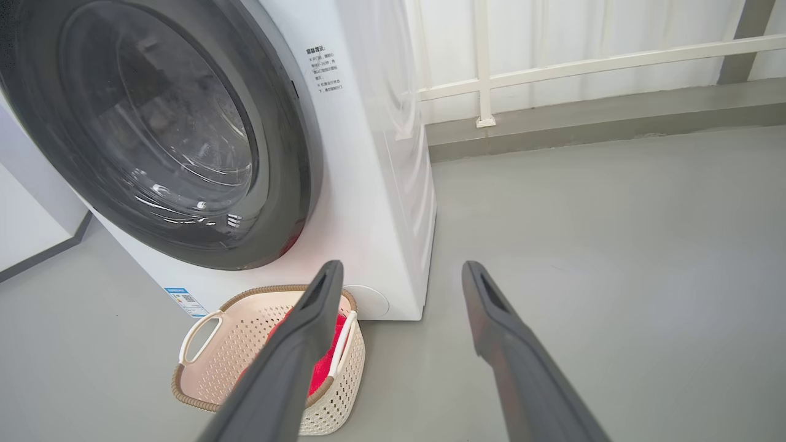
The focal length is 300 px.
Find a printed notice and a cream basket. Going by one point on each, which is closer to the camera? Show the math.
Printed notice: at (178, 293), depth ≈ 70.9 cm
Cream basket: at (252, 312), depth ≈ 62.7 cm
Compare the depths: 62.7 < 70.9
Closer to the camera: cream basket
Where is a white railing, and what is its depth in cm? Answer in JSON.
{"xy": [683, 51], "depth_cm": 95.1}
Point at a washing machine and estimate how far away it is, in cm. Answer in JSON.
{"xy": [287, 74], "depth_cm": 32.7}
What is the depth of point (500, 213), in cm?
88.3
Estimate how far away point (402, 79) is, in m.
0.525
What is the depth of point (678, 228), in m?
0.670
